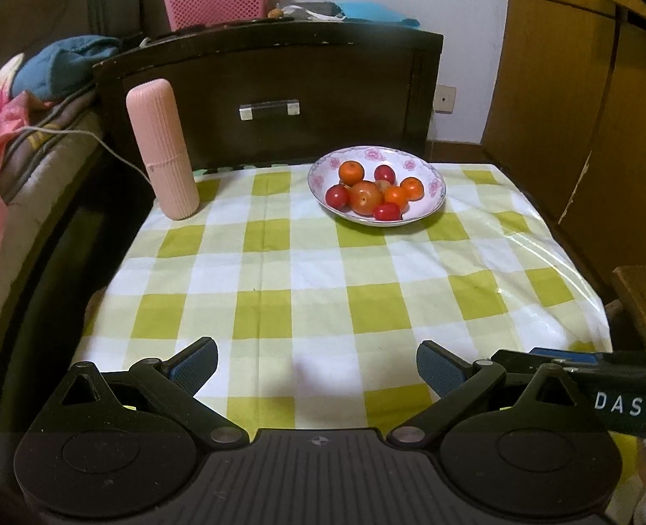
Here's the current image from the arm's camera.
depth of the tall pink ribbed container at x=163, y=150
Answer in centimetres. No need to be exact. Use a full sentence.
The estimated depth of the tall pink ribbed container at x=163, y=150 from the camera is 32 cm.
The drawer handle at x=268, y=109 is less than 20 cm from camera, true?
no
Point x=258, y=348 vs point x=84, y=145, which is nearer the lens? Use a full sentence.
Weighing point x=258, y=348 against point x=84, y=145 for camera distance, the nearer is point x=258, y=348.
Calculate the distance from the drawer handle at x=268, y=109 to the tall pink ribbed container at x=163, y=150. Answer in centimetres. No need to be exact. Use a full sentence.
From the drawer handle at x=268, y=109 to the tall pink ribbed container at x=163, y=150 it is 18 cm.
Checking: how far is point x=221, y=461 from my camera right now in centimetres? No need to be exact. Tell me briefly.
The photo places point x=221, y=461 at a depth of 5 cm.
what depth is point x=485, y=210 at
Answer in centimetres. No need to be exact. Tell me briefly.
Point x=485, y=210 lies at roughly 40 cm from the camera.
